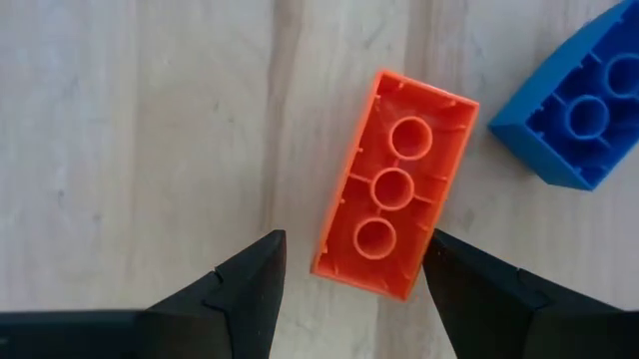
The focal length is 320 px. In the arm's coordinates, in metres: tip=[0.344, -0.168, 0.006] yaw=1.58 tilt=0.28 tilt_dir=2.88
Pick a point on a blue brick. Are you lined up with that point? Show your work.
Blue brick: pixel (569, 102)
Going straight down, the gripper lands at: (352, 239)
Error right in the image ~ 0.061 m
Error up in the image ~ 0.044 m
Image right, in the arm's axes = (cos(yaw), sin(yaw)) = (cos(1.58), sin(1.58)) = (-0.009, 1.000)
Image up, in the arm's axes = (-sin(yaw), cos(yaw)) = (-1.000, -0.009)
Move = error right * image right + error up * image up = 0.061 * (-0.009, 1.000) + 0.044 * (-1.000, -0.009) = (-0.045, 0.061) m
Goal = tip + move = (0.344, -0.168) + (-0.045, 0.061) = (0.299, -0.107) m
Length of the move = sqrt((-0.045)**2 + 0.061**2) = 0.076 m
Lined up (within 0.02 m)? 0.076 >= 0.02, so no
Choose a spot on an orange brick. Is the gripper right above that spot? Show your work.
Orange brick: pixel (395, 183)
Going straight down, the gripper lands at: (352, 239)
Error right in the image ~ 0.011 m
Error up in the image ~ 0.020 m
Image right, in the arm's axes = (cos(yaw), sin(yaw)) = (cos(1.58), sin(1.58)) = (-0.009, 1.000)
Image up, in the arm's axes = (-sin(yaw), cos(yaw)) = (-1.000, -0.009)
Move = error right * image right + error up * image up = 0.011 * (-0.009, 1.000) + 0.020 * (-1.000, -0.009) = (-0.020, 0.011) m
Goal = tip + move = (0.344, -0.168) + (-0.020, 0.011) = (0.324, -0.157) m
Length of the move = sqrt((-0.020)**2 + 0.011**2) = 0.023 m
Lined up (within 0.02 m)? 0.023 >= 0.02, so no
